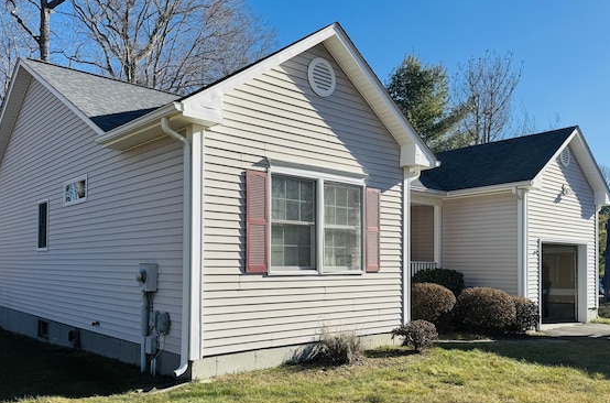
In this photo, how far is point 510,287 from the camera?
42.4ft

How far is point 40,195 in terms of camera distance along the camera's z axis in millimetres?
11118

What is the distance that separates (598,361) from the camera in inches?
351

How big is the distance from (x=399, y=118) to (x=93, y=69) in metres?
18.2

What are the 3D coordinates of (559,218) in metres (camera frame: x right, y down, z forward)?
(6.66, 0.45, 14.21)

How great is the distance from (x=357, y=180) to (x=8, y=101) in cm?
844

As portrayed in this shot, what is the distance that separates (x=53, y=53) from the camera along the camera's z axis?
21954 mm

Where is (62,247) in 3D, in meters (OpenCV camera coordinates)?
(-4.57, 0.86, 10.11)

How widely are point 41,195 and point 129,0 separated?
15.0 metres

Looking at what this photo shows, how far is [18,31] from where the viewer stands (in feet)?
71.5

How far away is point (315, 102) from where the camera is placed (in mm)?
8638

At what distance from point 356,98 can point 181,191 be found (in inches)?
147

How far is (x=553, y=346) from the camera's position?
10.2 m

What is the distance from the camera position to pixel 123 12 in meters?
23.3

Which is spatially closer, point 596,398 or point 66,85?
point 596,398

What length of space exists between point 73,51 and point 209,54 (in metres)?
5.74

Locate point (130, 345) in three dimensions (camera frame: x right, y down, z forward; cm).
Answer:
(-257, 211, 791)

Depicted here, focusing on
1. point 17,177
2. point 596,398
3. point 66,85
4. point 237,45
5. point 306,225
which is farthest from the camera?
point 237,45

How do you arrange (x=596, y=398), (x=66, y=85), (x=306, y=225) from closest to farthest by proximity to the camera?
(x=596, y=398), (x=306, y=225), (x=66, y=85)

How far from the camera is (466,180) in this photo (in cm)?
1440

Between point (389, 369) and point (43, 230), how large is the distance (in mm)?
7626

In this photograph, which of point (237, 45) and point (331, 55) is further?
point (237, 45)

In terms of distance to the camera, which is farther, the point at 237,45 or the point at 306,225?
the point at 237,45
